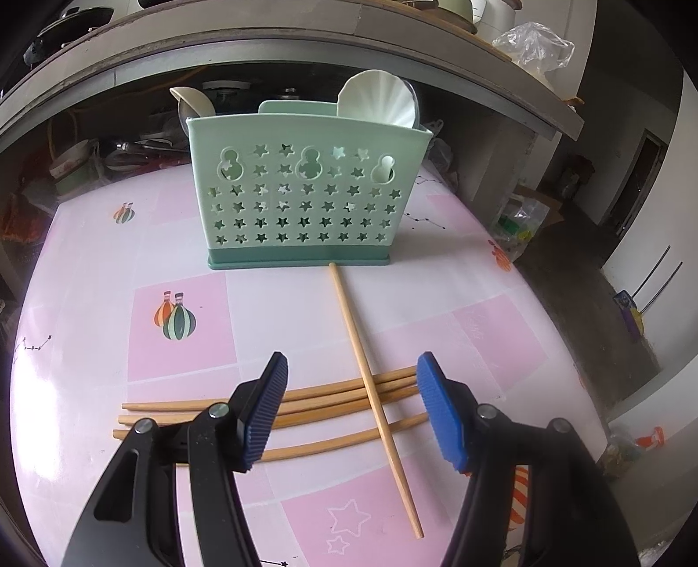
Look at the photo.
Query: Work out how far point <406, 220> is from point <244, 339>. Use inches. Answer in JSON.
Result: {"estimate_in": 9.9}
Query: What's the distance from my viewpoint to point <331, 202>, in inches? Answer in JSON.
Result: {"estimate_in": 8.5}
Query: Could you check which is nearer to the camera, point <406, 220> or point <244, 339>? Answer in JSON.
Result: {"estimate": "point <244, 339>"}
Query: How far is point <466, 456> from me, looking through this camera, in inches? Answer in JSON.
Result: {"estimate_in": 2.3}
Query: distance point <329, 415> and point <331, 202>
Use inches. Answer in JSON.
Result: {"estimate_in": 6.4}
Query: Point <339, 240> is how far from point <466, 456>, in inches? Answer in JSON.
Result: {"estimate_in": 8.3}
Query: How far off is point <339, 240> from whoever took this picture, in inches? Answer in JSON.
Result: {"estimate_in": 9.7}
